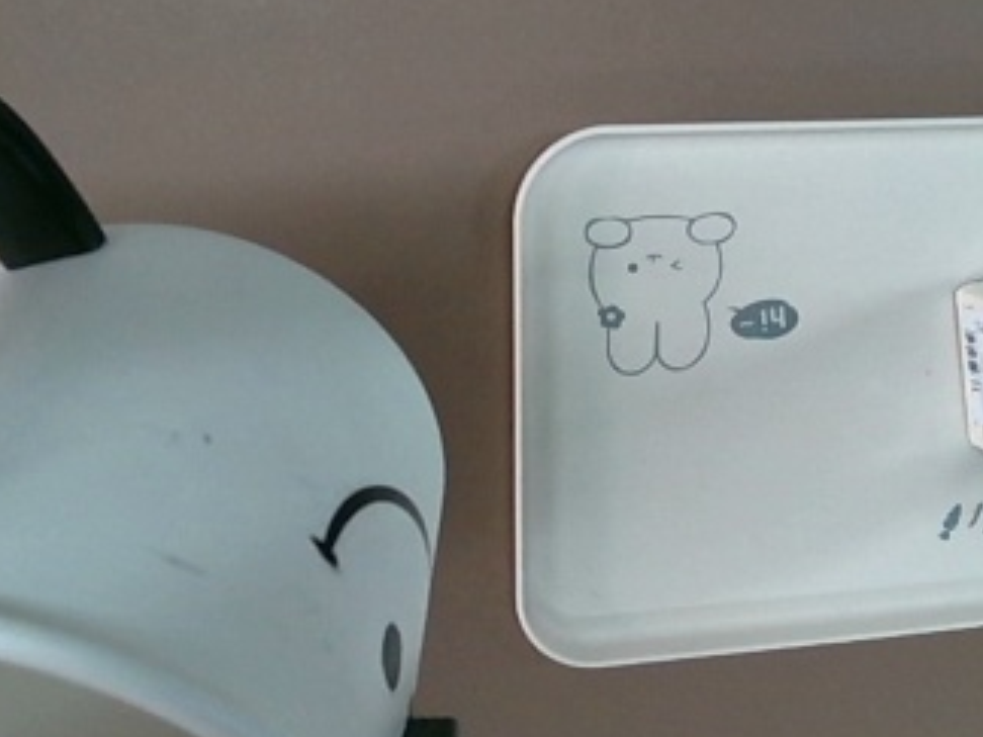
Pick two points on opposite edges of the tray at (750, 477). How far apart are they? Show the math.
Physical span ≈ 21.8 cm
Edge pixels: (874, 123), (888, 636)
Span in the image = sqrt((888 - 874)^2 + (636 - 123)^2) = 513 px
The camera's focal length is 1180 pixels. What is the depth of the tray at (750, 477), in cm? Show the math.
Distance from the camera = focal length * physical span / span in the image = 1180 * 21.8 / 513 = 50.1 cm
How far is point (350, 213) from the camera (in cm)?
43.0
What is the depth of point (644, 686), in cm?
50.0
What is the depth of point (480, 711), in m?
0.490
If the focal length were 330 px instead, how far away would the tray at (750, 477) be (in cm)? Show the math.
Distance from the camera = focal length * physical span / span in the image = 330 * 21.8 / 513 = 14.0 cm
